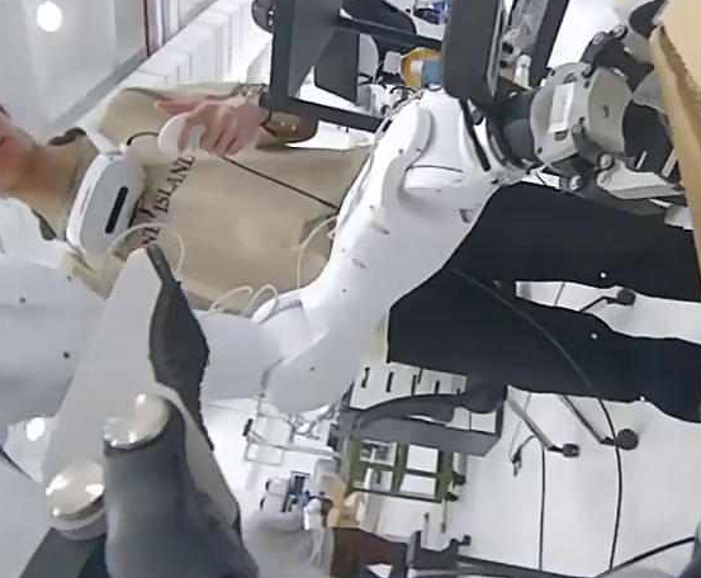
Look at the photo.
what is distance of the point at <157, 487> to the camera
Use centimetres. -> 8.1 centimetres
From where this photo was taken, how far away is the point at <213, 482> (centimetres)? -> 8.9 centimetres
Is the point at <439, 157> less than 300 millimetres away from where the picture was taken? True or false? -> false
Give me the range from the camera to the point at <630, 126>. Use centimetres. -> 38.0 centimetres
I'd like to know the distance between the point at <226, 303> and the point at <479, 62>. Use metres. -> 0.684 metres
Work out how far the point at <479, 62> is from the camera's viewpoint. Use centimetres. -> 34.2 centimetres
